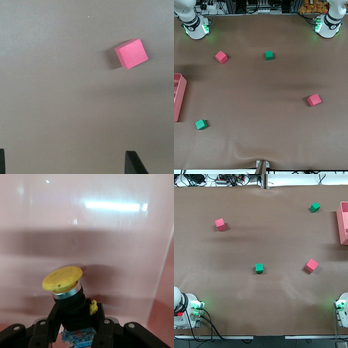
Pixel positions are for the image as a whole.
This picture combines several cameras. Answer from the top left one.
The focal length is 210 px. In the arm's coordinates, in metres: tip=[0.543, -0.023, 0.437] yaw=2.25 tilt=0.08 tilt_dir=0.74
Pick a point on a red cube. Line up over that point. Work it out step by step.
Red cube: at (131, 53)
Where the gripper would land: (73, 80)
Gap right in the image ≈ 0.153 m
Gap up in the image ≈ 0.076 m
Image right, in the arm's axes = (cos(yaw), sin(yaw)) = (cos(2.25), sin(2.25)) = (-0.628, 0.778)
Image up, in the arm's axes = (-sin(yaw), cos(yaw)) = (-0.778, -0.628)
Move = gap right × image right + gap up × image up = 0.153 × (-0.628, 0.778) + 0.076 × (-0.778, -0.628) = (-0.155, 0.071) m
New position = tip + move = (0.543, -0.023) + (-0.155, 0.071) = (0.388, 0.048) m
Length of the move = √((-0.155)² + 0.071²) = 0.170 m
Already lined up (within 0.02 m)? 0.170 ≥ 0.02, so no
